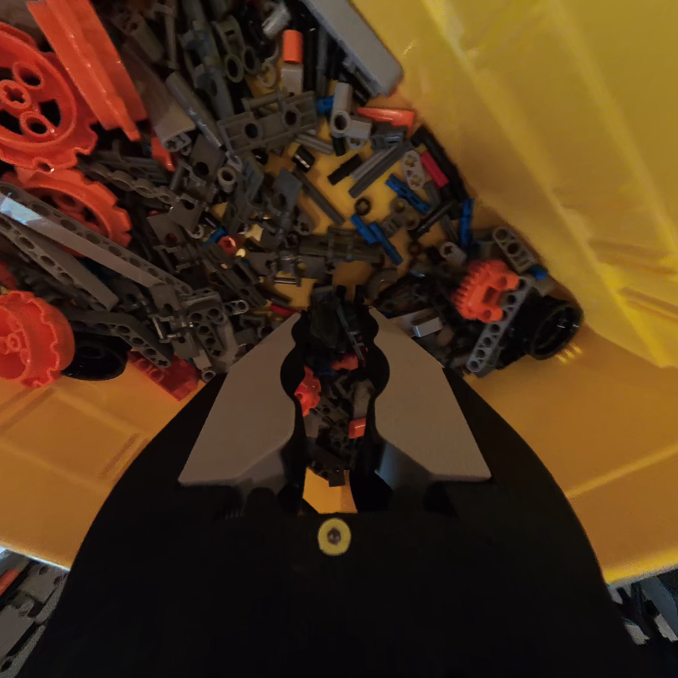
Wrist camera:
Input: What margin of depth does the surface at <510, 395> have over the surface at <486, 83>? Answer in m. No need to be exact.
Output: It's 0.08 metres farther away.
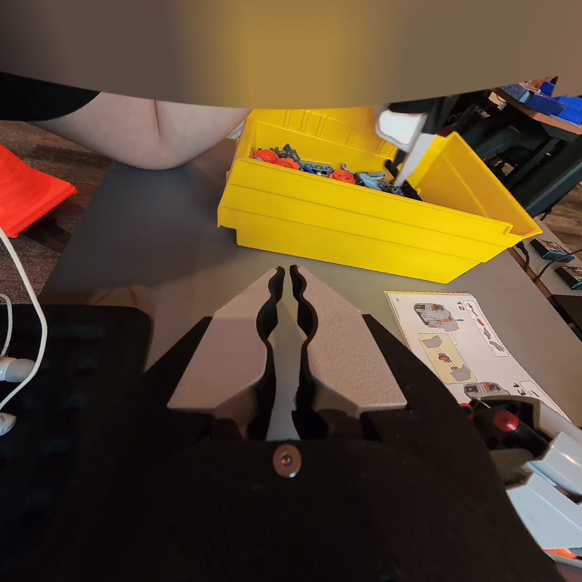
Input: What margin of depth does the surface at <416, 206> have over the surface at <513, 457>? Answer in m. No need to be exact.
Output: It's 0.11 metres farther away.
